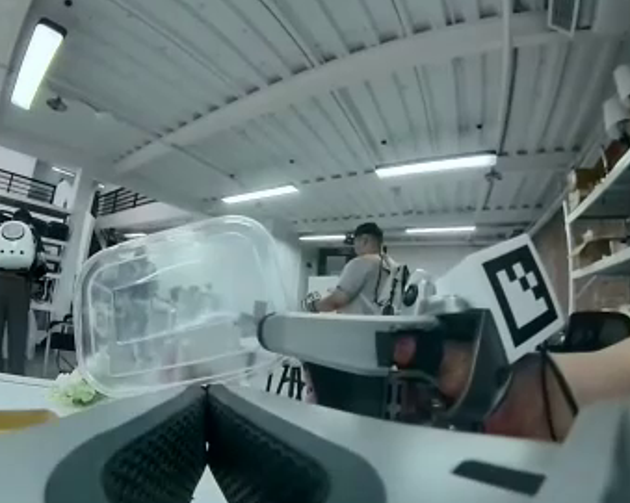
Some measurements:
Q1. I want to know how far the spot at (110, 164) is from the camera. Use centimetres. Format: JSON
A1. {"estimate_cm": 334.0}

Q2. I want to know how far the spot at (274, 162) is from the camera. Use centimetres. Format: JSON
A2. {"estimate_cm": 373.9}

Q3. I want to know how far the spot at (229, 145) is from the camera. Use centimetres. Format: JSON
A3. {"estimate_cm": 323.9}

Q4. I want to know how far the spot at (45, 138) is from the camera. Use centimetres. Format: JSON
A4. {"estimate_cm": 239.8}

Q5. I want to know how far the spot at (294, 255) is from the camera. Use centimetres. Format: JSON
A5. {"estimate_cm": 512.2}

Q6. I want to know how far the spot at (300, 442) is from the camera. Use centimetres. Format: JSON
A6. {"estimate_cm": 6.9}

